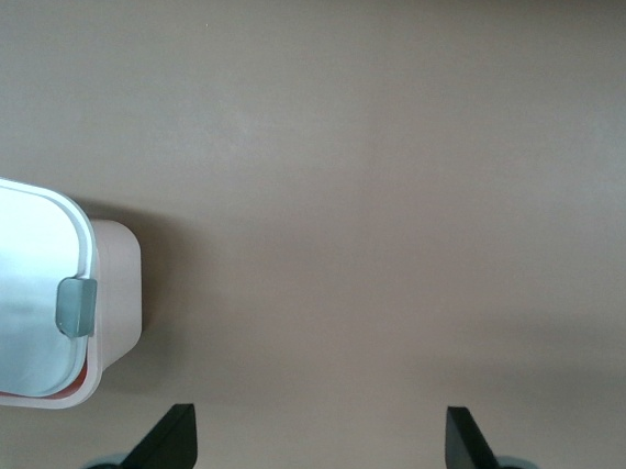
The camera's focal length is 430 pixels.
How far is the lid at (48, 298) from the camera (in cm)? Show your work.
True span ≈ 23.0 cm
Endpoints: (48, 190), (48, 394)
Span in pixels = 394 − 190 = 204 px
Distance = focal length × true span / span in pixels = 430 × 23.0 / 204 = 48.5 cm
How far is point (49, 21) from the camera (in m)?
0.570
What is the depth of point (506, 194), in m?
0.560
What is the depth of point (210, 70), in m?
0.564
